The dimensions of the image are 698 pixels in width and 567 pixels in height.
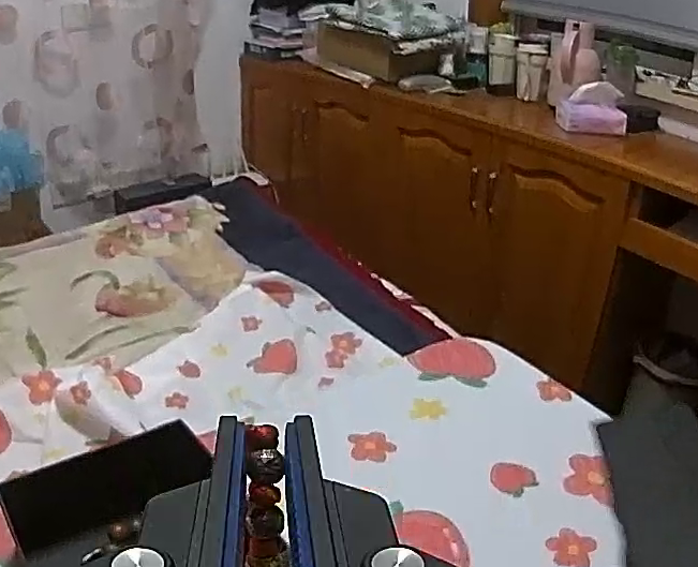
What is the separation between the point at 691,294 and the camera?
5.203 ft

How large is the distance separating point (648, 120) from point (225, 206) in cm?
111.9

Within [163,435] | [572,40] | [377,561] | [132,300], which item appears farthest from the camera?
[572,40]

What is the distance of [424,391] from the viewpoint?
1.783 ft

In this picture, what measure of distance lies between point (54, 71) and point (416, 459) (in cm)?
192.6

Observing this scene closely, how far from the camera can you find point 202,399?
0.910 metres

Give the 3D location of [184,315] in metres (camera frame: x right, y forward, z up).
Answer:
(-0.291, 1.149, -0.058)

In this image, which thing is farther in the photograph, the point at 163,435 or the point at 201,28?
the point at 201,28

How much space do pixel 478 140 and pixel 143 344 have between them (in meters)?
0.985

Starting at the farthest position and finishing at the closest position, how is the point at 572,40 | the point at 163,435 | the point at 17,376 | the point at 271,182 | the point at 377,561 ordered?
the point at 271,182 > the point at 572,40 > the point at 17,376 > the point at 163,435 > the point at 377,561

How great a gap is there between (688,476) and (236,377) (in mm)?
871

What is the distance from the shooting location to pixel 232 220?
1.509m

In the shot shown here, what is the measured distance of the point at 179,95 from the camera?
7.154 ft

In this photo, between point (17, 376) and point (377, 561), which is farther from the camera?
point (17, 376)

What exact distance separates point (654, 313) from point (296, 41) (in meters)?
1.430

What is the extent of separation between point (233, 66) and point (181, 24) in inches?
11.43

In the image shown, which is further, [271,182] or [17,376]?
[271,182]

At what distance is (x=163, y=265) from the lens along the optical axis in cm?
131.9

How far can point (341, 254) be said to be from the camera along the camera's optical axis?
1.410 meters

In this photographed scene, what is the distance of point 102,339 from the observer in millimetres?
1077

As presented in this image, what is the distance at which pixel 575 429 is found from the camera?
0.507 meters

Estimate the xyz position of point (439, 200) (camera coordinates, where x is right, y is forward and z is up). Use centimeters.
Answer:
(24.7, 177.4, 22.2)

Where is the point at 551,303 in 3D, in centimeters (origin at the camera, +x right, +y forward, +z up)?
(49.9, 156.9, -5.1)
